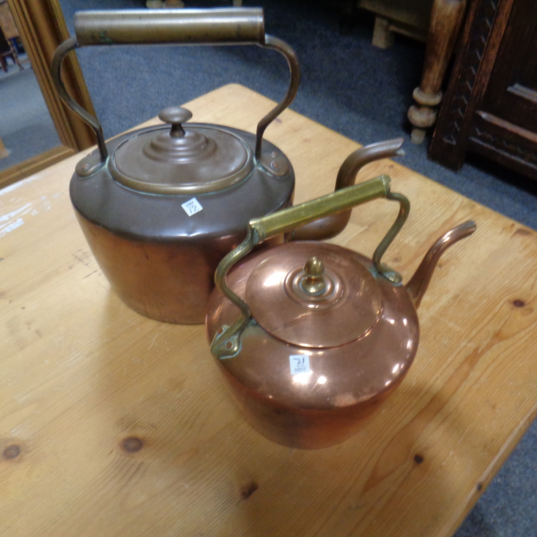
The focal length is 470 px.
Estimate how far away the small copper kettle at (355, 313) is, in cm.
46.1
